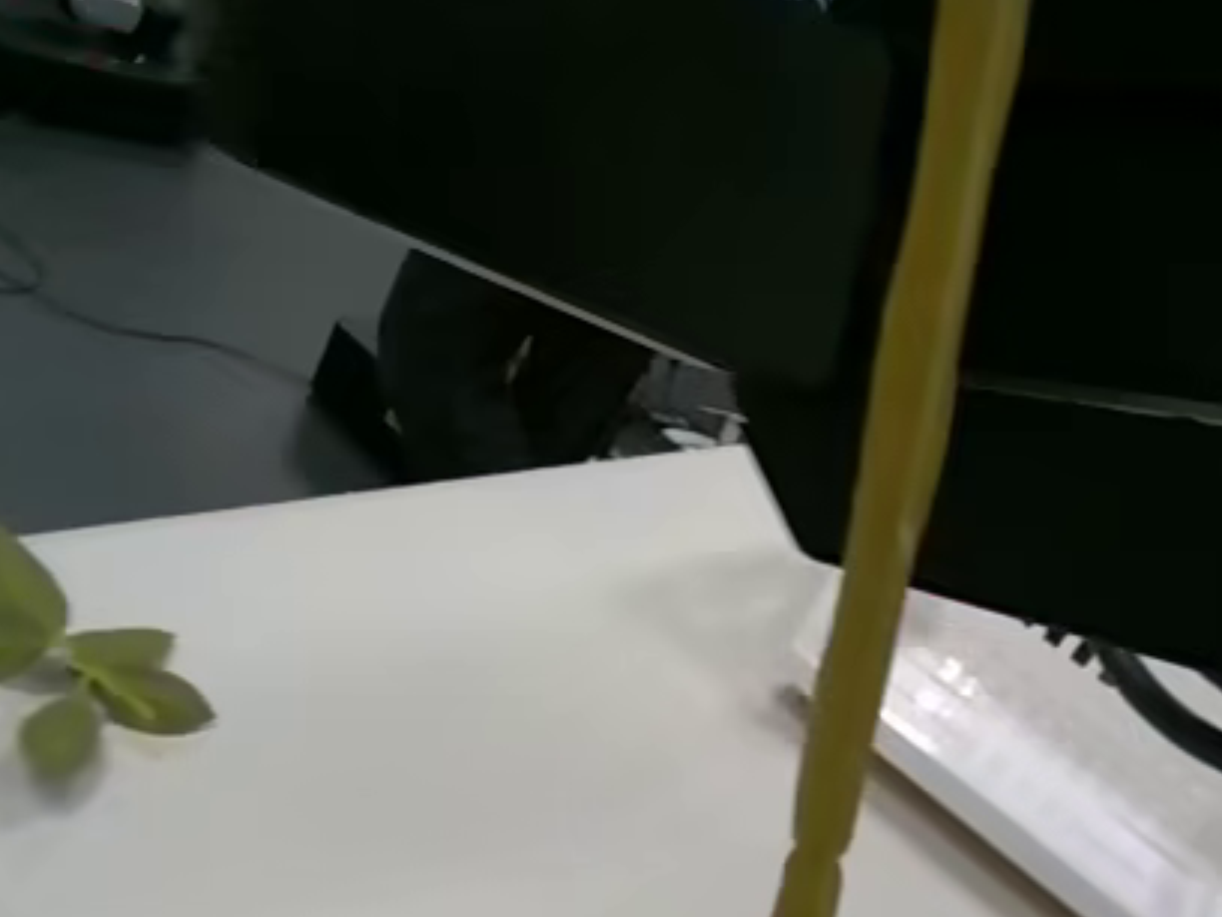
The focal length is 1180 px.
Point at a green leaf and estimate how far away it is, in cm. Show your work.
Position in the image: (58, 741)
Edge pixels: (29, 760), (96, 715)
Apparent span = sqrt((96 - 29)**2 + (760 - 715)**2) = 81 px
Physical span ~ 3.1 cm
Distance from the camera = focal length * physical span / apparent span = 1180 * 3.1 / 81 = 45.2 cm
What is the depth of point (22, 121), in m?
3.066
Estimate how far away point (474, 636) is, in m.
0.641
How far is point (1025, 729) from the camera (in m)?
0.889
